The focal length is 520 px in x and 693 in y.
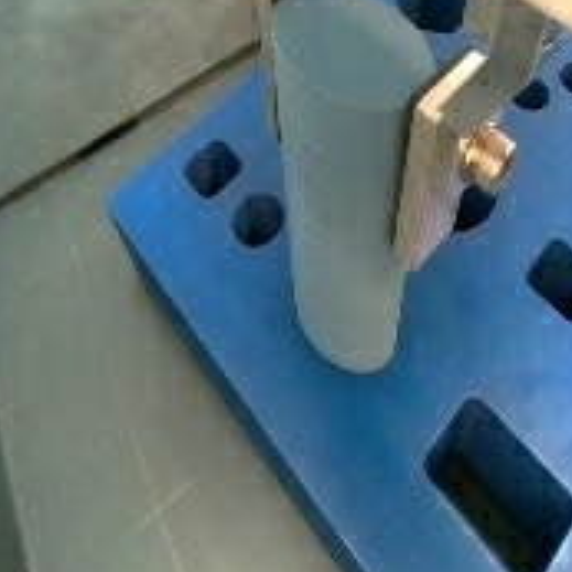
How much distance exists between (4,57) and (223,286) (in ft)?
0.621

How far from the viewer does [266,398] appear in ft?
0.607

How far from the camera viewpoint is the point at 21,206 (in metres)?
0.312

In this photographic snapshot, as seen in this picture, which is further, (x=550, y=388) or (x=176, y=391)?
(x=176, y=391)

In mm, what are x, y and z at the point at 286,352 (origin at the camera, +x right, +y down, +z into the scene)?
(0, 18, 192)

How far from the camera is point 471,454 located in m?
0.200

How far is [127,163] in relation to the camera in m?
0.316

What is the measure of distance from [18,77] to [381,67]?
26.4 centimetres

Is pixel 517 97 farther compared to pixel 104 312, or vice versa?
pixel 104 312

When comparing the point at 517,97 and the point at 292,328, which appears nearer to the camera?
the point at 292,328

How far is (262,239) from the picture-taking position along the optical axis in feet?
0.805

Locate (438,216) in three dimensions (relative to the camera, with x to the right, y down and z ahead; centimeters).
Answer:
(3.7, -1.3, 12.2)

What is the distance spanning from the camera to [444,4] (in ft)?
0.949

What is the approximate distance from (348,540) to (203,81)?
9.76 inches

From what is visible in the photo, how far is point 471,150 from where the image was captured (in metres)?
0.105

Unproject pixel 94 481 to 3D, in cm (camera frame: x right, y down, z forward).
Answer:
(-8.4, 6.4, 23.4)

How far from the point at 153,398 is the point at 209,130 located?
9.9 cm

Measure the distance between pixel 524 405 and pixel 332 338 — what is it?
0.068 m

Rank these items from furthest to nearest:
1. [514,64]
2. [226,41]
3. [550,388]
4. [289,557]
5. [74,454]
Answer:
1. [226,41]
2. [74,454]
3. [289,557]
4. [550,388]
5. [514,64]

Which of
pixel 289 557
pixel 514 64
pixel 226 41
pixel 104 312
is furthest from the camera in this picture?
pixel 226 41

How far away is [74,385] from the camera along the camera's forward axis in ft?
0.840

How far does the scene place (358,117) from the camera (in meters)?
0.109

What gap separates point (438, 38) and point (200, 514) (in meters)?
0.203
